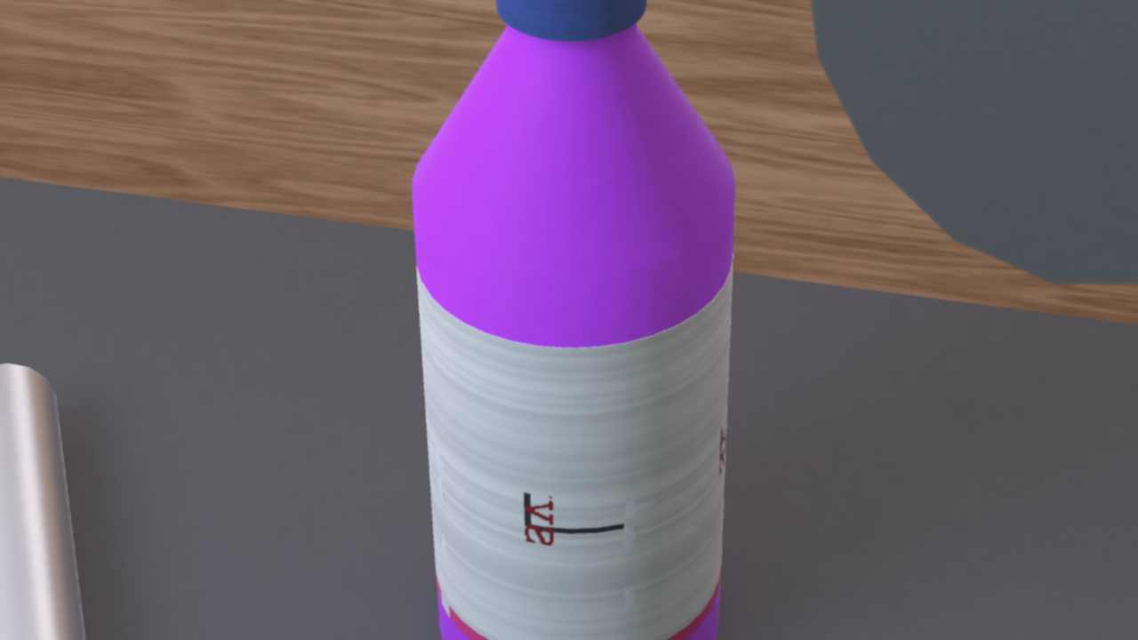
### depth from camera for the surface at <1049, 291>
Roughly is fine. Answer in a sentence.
The photo places the surface at <1049, 291> at a depth of 1015mm.

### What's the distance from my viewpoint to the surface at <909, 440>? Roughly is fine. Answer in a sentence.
Relative to the camera, the surface at <909, 440> sits at a depth of 606mm.

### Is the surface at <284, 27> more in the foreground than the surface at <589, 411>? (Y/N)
N

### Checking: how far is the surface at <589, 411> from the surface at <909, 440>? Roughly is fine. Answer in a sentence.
The straight-line distance between the surface at <589, 411> and the surface at <909, 440> is 160mm.

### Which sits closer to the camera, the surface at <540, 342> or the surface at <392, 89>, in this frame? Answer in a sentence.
Of the surface at <540, 342> and the surface at <392, 89>, the lower depth value goes to the surface at <540, 342>.

